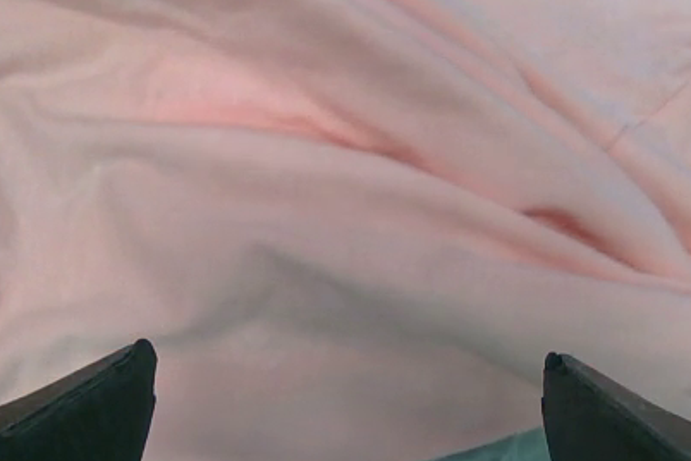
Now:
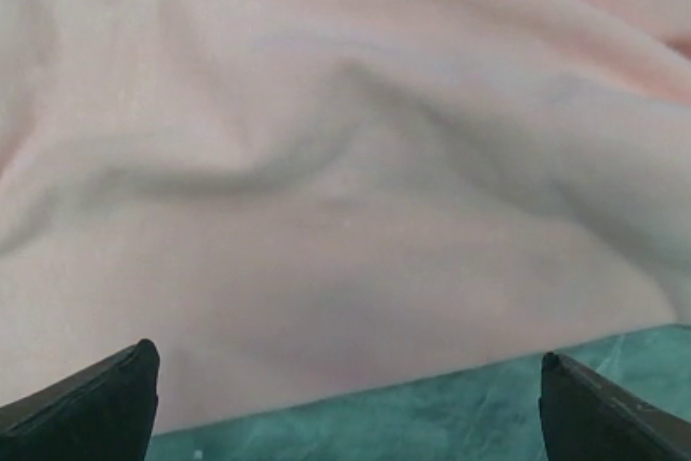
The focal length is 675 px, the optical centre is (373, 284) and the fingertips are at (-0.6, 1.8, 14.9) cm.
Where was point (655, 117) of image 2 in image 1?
[520, 272]
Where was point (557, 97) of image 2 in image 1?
[436, 262]
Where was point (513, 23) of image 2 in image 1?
[396, 203]
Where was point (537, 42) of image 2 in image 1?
[417, 217]
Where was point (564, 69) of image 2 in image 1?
[441, 238]
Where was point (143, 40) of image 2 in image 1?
[89, 224]
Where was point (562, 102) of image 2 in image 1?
[440, 266]
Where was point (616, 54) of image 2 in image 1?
[483, 224]
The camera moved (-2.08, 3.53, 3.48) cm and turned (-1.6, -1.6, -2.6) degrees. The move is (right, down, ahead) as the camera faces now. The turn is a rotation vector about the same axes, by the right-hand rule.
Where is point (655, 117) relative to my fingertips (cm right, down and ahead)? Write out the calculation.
Same point in image 1: (520, 272)
Lens distortion: small
Corrected for the turn = (520, 272) rotated by (1.6, 1.6, 2.6) degrees = (541, 260)
Parallax in y = 260 - 117 = 143 px
Pixels from centre = 260 - 284 = -24 px
Depth = (focal length · move down - pixels from centre · move ahead) / parallax = (675 · 3.53 - (-24) · 3.48) / 143 = (2382.75 - (-83.52)) / 143 = 2466.27 / 143 = 17.2 cm
Right of the camera = (x - centre x) · depth / focal length = (655 - 373) · 17.2 / 675 = 7.2 cm
Down from the camera = (y - centre y) · depth / focal length = (117 - 284) · 17.2 / 675 = -4.3 cm
From the fingertips = (right, down, depth) - fingertips = (7.2, -4.3, 17.2) - (-0.6, 1.8, 14.9) = (7.8, -6.1, 2.3) cm
Would the fingertips close on that exact spot? no
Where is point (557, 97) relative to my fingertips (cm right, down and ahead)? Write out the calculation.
Same point in image 1: (436, 262)
Lens distortion: small
Corrected for the turn = (436, 262) rotated by (1.6, 1.6, 2.6) degrees = (457, 246)
Parallax in y = 246 - 97 = 149 px
Pixels from centre = 246 - 284 = -38 px
Depth = (focal length · move down - pixels from centre · move ahead) / parallax = (675 · 3.53 - (-38) · 3.48) / 149 = (2382.75 - (-132.24)) / 149 = 2514.99 / 149 = 16.9 cm
Right of the camera = (x - centre x) · depth / focal length = (557 - 373) · 16.9 / 675 = 4.6 cm
Down from the camera = (y - centre y) · depth / focal length = (97 - 284) · 16.9 / 675 = -4.7 cm
From the fingertips = (right, down, depth) - fingertips = (4.6, -4.7, 16.9) - (-0.6, 1.8, 14.9) = (5.2, -6.5, 2.0) cm
Would the fingertips close on that exact spot? no
